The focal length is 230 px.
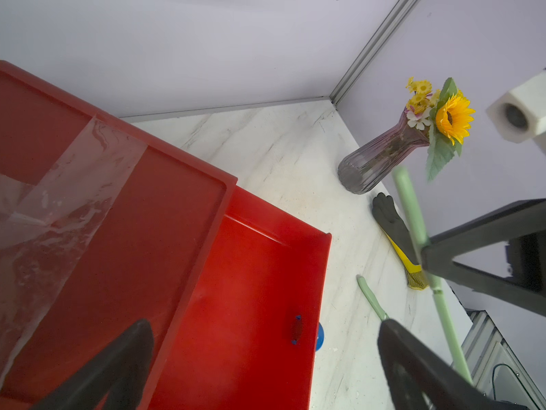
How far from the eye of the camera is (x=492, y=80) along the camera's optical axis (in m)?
0.494

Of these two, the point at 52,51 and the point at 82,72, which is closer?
the point at 52,51

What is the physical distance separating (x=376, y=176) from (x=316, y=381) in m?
0.418

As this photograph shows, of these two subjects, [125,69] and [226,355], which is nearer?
[226,355]

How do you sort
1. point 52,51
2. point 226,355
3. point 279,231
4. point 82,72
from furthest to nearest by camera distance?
1. point 82,72
2. point 52,51
3. point 279,231
4. point 226,355

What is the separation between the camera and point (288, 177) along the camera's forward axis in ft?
1.777

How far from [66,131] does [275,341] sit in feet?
0.837

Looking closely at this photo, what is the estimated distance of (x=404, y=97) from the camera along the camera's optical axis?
2.058ft

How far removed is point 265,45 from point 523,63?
51.2 cm

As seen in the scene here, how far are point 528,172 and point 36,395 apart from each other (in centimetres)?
77.5

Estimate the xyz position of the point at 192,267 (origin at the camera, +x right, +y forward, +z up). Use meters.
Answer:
(-0.060, 0.171, -0.043)

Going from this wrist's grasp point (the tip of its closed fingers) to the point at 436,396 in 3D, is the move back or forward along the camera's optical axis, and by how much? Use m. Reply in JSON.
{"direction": "back", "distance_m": 0.029}

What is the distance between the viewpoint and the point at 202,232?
0.184m

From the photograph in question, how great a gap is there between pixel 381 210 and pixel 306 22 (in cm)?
44.7

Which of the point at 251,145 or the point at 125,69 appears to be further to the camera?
the point at 251,145

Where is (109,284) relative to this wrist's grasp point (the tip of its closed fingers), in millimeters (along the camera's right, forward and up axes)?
(-103, 50, 2)

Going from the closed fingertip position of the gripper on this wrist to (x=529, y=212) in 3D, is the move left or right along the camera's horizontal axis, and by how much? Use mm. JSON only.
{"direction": "right", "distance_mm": 156}

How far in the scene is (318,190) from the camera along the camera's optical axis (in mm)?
563

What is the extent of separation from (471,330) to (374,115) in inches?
23.27

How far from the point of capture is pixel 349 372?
416 mm

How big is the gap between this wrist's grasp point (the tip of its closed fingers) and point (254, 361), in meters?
0.170

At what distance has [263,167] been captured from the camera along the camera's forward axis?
52.3cm

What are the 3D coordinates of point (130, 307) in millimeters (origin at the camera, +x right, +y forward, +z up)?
(-91, 146, -61)

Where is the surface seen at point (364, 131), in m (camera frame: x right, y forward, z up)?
(0.292, 0.738, 0.222)

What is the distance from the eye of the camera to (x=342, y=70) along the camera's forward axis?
0.695 m

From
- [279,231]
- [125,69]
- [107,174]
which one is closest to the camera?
[107,174]

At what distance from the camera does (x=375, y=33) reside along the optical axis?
24.46 inches
